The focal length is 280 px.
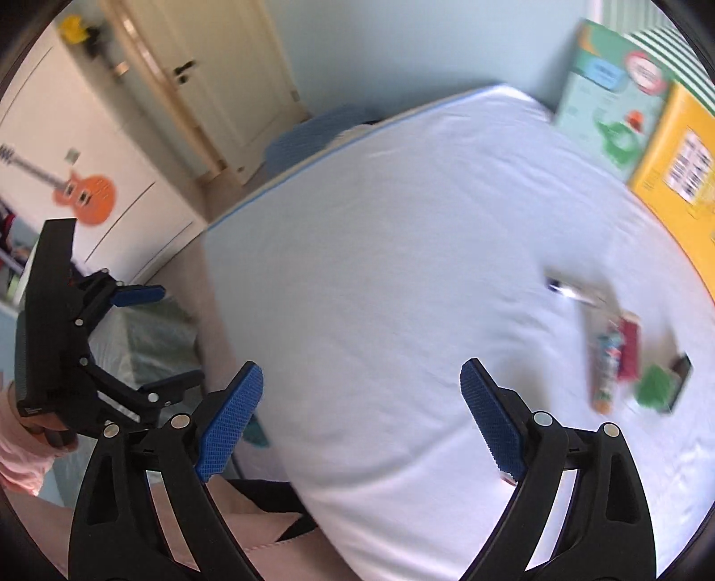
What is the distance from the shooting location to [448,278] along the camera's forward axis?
26.7cm

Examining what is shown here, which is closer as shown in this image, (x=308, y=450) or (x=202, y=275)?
(x=308, y=450)

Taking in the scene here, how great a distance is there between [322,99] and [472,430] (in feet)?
5.473

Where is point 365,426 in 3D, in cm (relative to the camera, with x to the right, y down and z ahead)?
(0.4, 11.9, 22.4)

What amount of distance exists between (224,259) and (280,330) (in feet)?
0.468

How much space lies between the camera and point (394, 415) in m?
0.223

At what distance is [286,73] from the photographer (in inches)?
54.53

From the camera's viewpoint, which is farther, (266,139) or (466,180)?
(266,139)

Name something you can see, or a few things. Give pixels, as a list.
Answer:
- small coloured wrappers (607, 361)
- orange guitar sticker (85, 192)
- yellow printed box (675, 174)

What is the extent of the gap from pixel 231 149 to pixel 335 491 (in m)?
1.742

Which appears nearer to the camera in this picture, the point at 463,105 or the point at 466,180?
the point at 466,180

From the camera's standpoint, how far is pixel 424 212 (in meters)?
0.306

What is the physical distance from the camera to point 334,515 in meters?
0.189

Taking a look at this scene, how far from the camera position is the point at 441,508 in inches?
6.98

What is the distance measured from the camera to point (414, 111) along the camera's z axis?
1.327 ft

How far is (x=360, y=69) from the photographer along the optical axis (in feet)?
2.649

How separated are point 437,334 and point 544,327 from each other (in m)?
0.112

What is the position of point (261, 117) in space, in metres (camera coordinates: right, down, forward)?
(-0.648, -1.134, 1.438)
